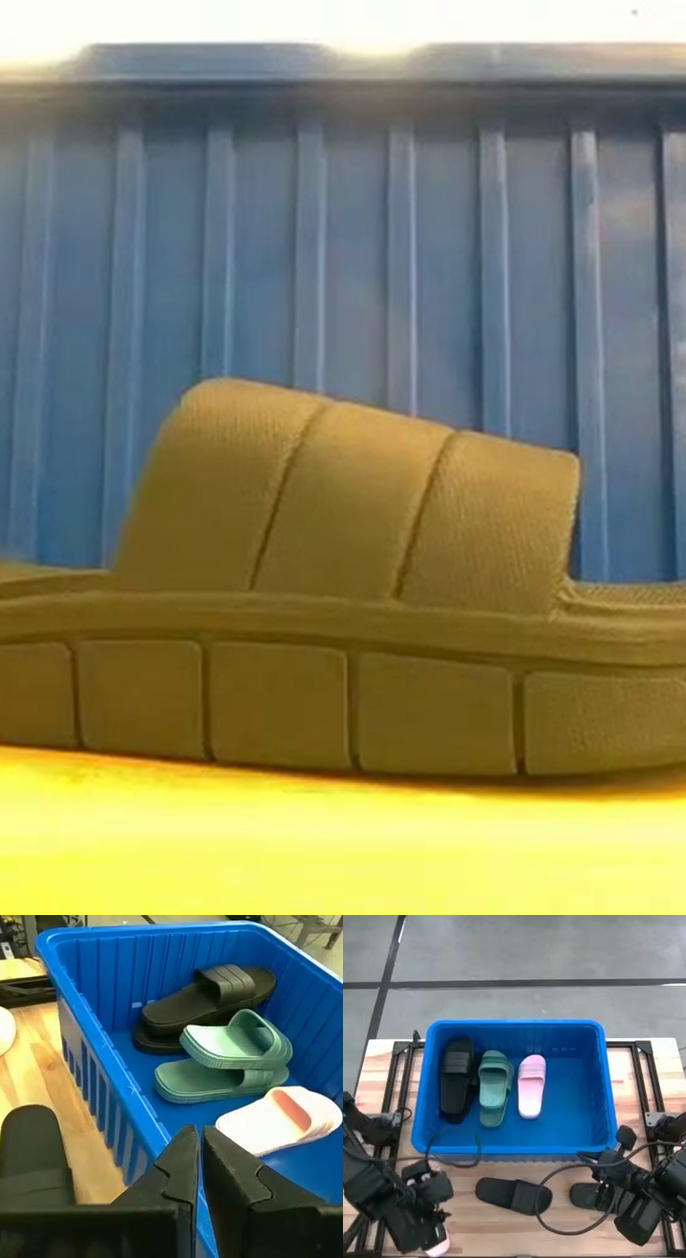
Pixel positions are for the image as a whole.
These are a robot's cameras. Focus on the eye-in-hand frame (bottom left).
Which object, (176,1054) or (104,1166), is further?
(176,1054)

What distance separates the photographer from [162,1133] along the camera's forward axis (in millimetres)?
252

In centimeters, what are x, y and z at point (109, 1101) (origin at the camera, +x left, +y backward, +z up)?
(7.5, -38.1, -1.8)

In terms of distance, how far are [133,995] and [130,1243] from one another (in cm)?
57.4

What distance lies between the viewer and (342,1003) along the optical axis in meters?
0.503

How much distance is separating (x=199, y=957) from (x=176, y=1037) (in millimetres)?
159

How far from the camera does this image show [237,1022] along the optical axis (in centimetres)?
54.4

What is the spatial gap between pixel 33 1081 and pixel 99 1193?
0.224 meters

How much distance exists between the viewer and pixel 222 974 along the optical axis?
22.30 inches

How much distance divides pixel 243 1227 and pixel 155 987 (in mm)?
571

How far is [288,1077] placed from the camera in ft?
2.039

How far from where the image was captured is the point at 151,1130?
0.824ft

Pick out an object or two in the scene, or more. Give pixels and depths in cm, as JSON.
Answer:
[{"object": "black slide", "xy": [30, 1154], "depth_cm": 39.5}]

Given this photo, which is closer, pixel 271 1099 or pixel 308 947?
pixel 271 1099

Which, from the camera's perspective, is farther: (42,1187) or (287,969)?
(287,969)

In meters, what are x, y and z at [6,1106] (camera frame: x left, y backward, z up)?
(0.251, -0.474, -0.030)

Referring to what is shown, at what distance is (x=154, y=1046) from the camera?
0.579 metres

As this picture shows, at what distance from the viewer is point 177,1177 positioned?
0.069 metres
